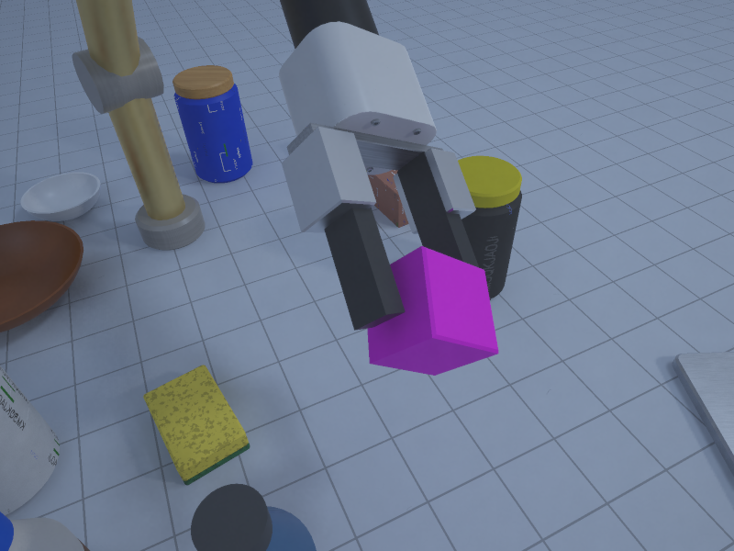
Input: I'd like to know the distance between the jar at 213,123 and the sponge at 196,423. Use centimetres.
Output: Roughly 39.4 cm in a straight line.
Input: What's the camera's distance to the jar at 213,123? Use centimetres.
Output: It's about 65.8 cm away.
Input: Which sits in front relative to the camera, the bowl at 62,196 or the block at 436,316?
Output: Should be the block.
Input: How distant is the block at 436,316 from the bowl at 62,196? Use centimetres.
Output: Just about 63.9 cm.
